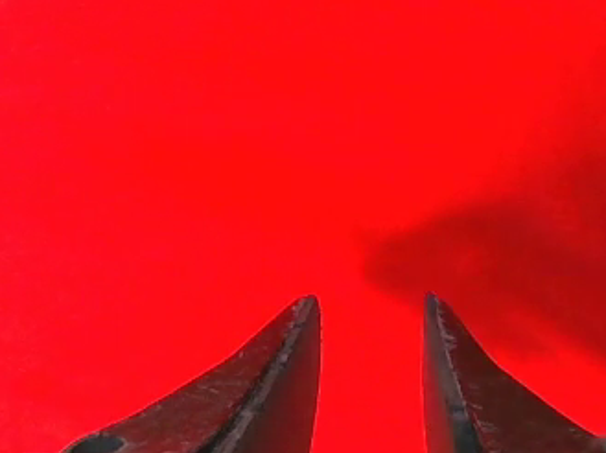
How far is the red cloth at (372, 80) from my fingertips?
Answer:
4.9 cm
